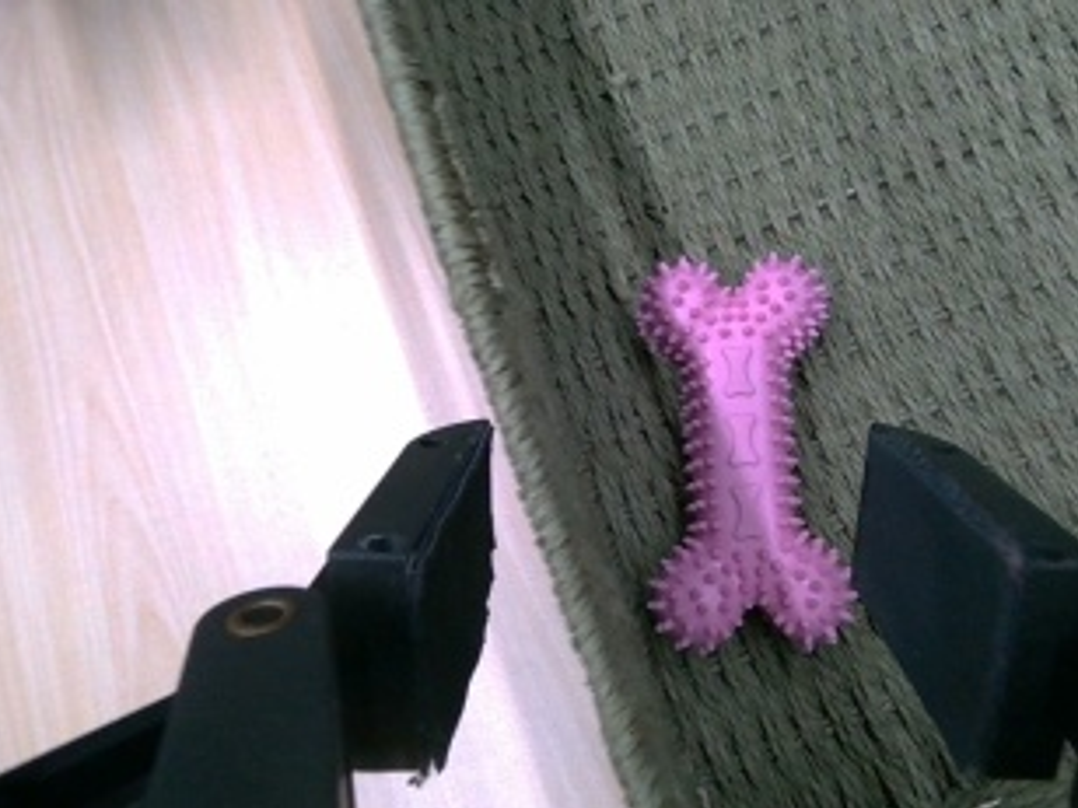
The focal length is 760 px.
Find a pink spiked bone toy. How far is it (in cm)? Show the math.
Pixel: (743, 459)
Endpoints: (740, 282), (752, 607)
Span in pixels = √((752 - 740)² + (607 - 282)²) = 325 px
Physical span ≈ 9.5 cm
Depth = focal length · physical span / span in pixels = 760 · 9.5 / 325 = 22.2 cm
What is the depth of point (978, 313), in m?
0.25
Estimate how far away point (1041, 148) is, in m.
0.26
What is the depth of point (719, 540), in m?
0.21
